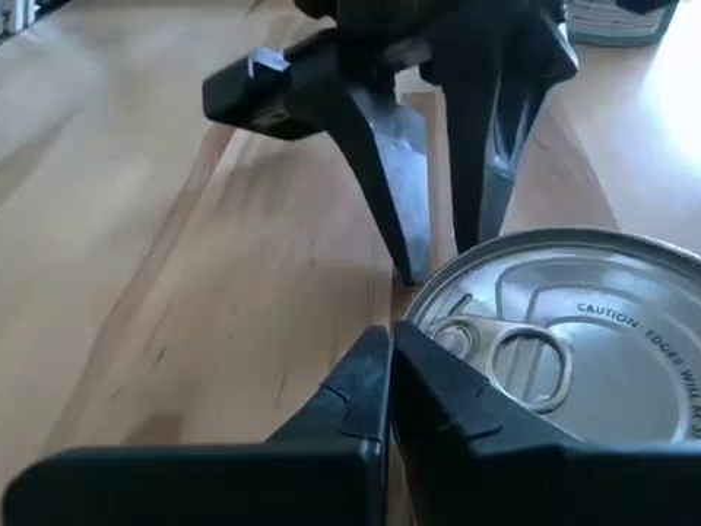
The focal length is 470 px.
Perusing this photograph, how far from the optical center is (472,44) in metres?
0.137

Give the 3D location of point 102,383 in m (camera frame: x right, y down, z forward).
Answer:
(-0.073, 0.036, 0.139)

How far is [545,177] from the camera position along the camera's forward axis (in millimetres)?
200

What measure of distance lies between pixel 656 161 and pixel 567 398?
0.491ft

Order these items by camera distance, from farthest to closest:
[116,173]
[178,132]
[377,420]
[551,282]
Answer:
[178,132] → [116,173] → [551,282] → [377,420]

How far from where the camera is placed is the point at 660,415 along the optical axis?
99mm

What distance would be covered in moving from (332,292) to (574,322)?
7.5 cm

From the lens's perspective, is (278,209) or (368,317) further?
(278,209)

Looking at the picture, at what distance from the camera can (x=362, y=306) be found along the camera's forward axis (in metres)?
0.154

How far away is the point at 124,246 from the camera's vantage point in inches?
7.08

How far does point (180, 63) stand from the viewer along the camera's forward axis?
0.959 feet

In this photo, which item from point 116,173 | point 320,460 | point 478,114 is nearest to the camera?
point 320,460

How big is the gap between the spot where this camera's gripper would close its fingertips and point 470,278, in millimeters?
26

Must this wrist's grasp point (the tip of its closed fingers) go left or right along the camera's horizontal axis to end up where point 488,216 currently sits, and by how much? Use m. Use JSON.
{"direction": "right", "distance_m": 0.032}

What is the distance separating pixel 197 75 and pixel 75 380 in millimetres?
202

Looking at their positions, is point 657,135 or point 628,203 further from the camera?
point 657,135

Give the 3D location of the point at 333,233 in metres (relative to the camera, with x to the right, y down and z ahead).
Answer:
(-0.006, -0.011, 0.179)

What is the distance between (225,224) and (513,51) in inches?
4.68

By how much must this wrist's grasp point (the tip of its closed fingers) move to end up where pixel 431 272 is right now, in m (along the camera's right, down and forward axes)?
(0.017, -0.015, 0.055)

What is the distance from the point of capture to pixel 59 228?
0.189m

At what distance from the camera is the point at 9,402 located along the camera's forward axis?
0.136 metres

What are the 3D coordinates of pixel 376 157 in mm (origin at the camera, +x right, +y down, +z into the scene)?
(8, -35, 155)

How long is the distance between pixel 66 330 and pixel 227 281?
0.175 ft

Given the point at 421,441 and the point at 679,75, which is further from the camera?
the point at 679,75

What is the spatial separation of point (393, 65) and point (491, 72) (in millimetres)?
45

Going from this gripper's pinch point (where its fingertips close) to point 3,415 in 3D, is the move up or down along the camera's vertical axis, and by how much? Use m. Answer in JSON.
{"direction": "down", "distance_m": 0.025}

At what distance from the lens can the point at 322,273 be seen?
16.5 cm
